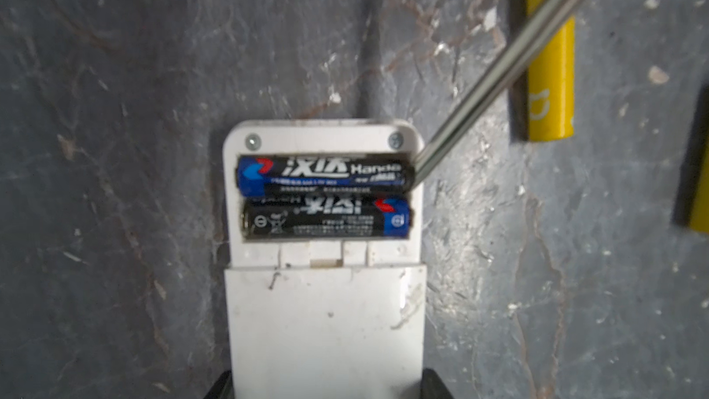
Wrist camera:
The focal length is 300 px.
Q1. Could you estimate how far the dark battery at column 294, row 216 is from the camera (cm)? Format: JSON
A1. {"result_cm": 7.7}

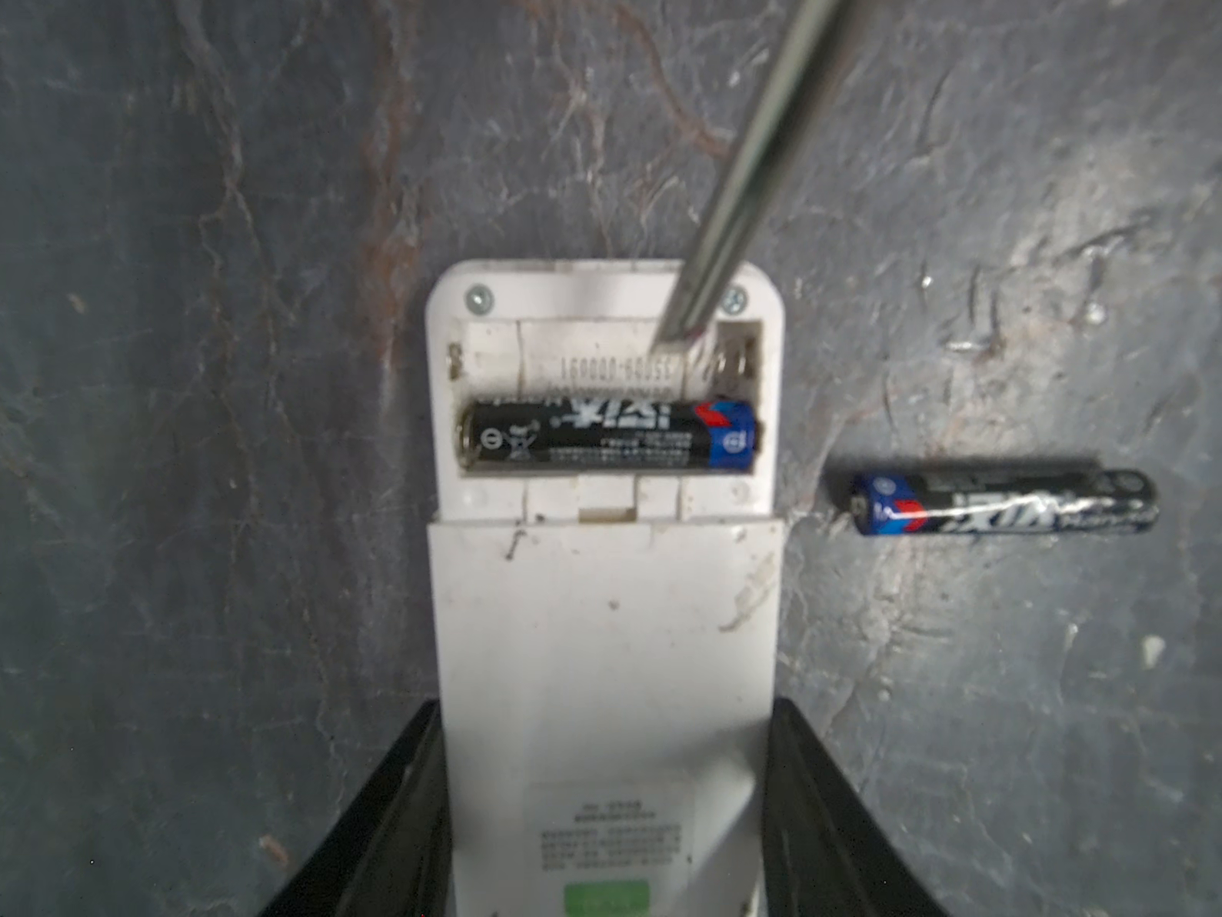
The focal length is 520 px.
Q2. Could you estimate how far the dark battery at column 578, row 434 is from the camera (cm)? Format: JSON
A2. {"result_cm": 7.7}

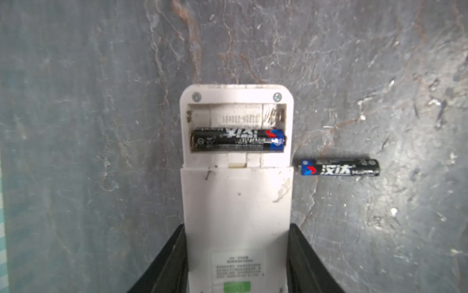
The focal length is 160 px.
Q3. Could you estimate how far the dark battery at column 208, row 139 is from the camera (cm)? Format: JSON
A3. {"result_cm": 7.7}

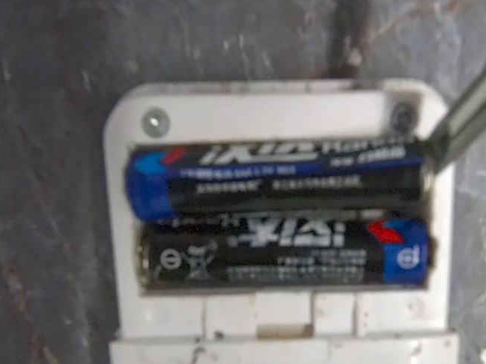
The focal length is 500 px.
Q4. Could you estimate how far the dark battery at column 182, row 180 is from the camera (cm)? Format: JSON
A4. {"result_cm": 7.2}

